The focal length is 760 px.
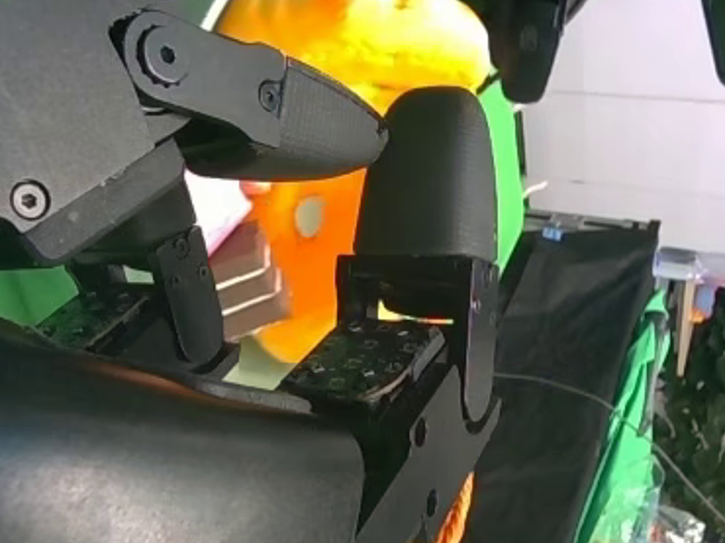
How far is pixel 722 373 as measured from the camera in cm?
404.8

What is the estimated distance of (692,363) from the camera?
4.12m

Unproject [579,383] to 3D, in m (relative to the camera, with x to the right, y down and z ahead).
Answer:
(0.310, 0.160, 1.084)

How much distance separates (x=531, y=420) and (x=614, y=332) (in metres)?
0.19

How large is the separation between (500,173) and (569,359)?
0.46 meters

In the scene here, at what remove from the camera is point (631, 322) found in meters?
1.14

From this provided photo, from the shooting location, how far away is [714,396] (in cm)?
400.6

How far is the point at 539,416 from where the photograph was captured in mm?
1063

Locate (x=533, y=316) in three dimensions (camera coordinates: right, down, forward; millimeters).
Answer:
(267, 70, 1182)

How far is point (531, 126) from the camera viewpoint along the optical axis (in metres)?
2.75

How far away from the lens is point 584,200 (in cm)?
283.4

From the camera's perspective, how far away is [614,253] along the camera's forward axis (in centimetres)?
123.2

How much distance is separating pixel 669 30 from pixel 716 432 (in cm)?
242.5

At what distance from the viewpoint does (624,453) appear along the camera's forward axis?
3.525ft

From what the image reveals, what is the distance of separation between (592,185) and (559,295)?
1697 mm

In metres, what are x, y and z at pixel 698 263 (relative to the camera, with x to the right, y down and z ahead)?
(0.550, -0.013, 1.232)

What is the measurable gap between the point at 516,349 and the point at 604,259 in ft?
0.75
